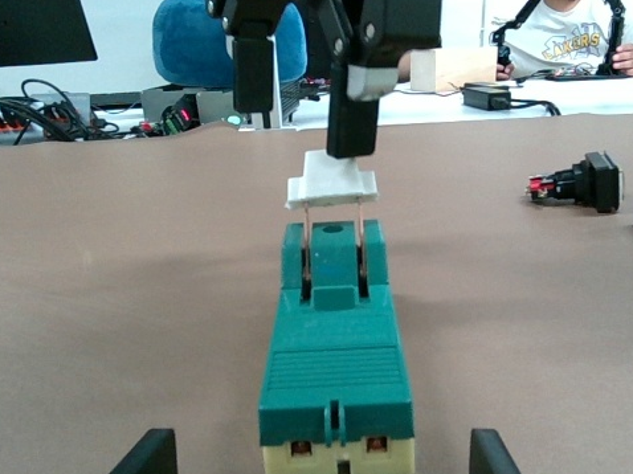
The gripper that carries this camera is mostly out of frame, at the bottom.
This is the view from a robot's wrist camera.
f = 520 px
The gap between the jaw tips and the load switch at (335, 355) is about 3.6 cm.
